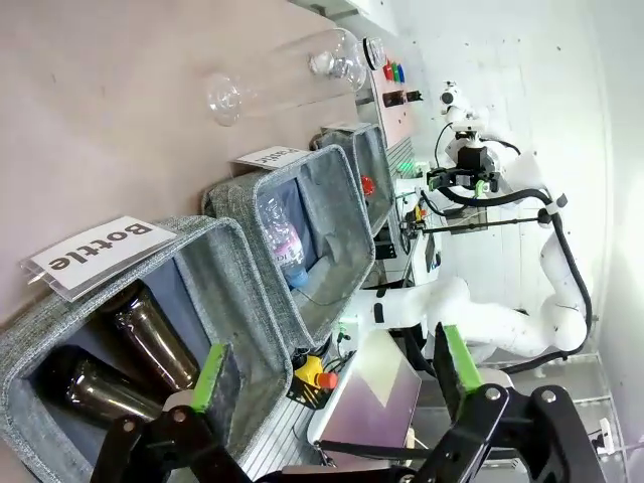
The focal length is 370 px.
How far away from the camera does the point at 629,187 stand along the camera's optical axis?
232.5 cm

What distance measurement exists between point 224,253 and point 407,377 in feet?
3.717

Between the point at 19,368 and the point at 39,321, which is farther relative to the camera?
the point at 39,321

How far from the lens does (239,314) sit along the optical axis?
1.340ft

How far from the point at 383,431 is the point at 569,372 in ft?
10.314

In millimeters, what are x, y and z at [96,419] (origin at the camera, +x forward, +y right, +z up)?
(243, -191, -145)

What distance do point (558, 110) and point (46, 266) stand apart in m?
3.577

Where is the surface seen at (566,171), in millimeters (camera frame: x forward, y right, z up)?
(2782, 2239, 693)

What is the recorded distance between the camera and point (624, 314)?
101.14 inches

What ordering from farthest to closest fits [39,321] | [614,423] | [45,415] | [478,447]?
1. [614,423]
2. [45,415]
3. [39,321]
4. [478,447]

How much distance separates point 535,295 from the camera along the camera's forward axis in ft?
11.025

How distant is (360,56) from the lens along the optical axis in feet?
1.200

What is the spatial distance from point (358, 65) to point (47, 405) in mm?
451

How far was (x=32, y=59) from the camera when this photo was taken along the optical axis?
0.213m

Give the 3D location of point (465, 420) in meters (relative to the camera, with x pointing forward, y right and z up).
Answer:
(0.084, 0.038, -0.046)

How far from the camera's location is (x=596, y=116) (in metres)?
2.468

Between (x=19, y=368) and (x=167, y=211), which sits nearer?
(x=19, y=368)

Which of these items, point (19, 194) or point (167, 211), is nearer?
point (19, 194)

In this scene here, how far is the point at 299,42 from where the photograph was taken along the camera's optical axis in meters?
0.379

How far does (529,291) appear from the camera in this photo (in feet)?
11.080

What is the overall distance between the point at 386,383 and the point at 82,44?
1214 mm

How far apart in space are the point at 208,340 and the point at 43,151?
0.913ft

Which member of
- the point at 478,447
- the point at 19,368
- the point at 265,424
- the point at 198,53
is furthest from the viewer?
the point at 198,53
